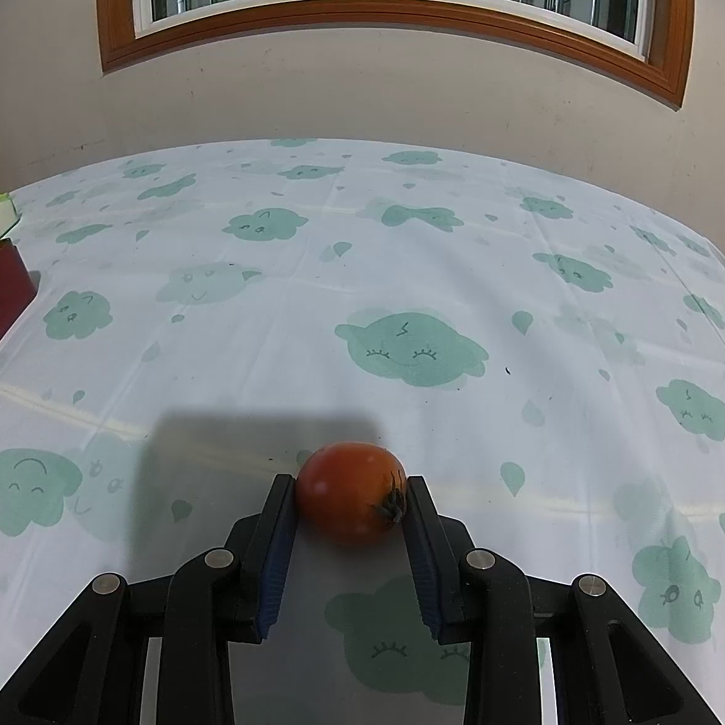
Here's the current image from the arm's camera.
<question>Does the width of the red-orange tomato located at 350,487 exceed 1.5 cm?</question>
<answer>Yes.</answer>
